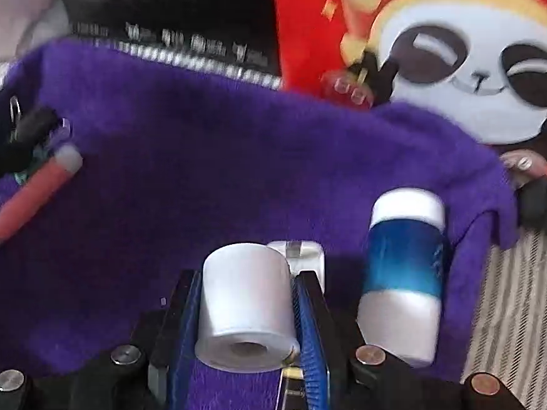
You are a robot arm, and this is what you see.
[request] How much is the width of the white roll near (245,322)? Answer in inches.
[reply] ~1.0 inches
